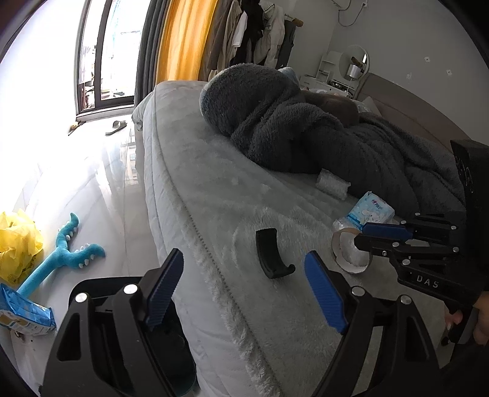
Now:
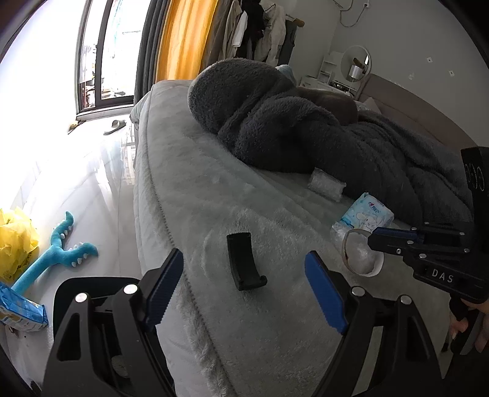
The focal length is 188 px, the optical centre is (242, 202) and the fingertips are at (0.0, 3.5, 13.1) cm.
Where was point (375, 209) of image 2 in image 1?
[378, 205]
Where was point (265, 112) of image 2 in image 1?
[278, 118]
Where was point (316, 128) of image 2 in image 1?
[323, 133]
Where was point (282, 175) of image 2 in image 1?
[293, 176]
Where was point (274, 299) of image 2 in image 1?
[298, 286]
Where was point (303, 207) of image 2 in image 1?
[314, 205]
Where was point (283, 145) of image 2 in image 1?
[293, 148]
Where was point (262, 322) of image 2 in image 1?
[291, 306]
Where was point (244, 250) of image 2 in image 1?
[271, 243]
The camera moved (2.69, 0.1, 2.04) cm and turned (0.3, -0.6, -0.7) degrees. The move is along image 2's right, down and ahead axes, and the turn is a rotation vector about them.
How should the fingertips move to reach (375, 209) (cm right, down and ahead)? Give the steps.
Same point in image 1: (378, 205)
Lens distortion: too large to triangulate
Depth ~ 20.7 cm
Right of the camera ~ 17.9 cm
Down from the camera ~ 0.9 cm
From the fingertips = (right, down, depth) - fingertips = (17.9, 0.9, 20.7) - (0.0, 3.5, 13.1) = (17.9, -2.6, 7.6) cm
Would the fingertips close on that exact spot? no
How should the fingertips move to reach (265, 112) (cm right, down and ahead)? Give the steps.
Same point in image 1: (278, 118)
Lens distortion: too large to triangulate
Depth ~ 24.3 cm
Right of the camera ~ 3.2 cm
Down from the camera ~ -12.7 cm
From the fingertips = (right, down, depth) - fingertips = (3.2, -12.7, 24.3) - (0.0, 3.5, 13.1) = (3.2, -16.2, 11.2) cm
Would the fingertips close on that exact spot? no
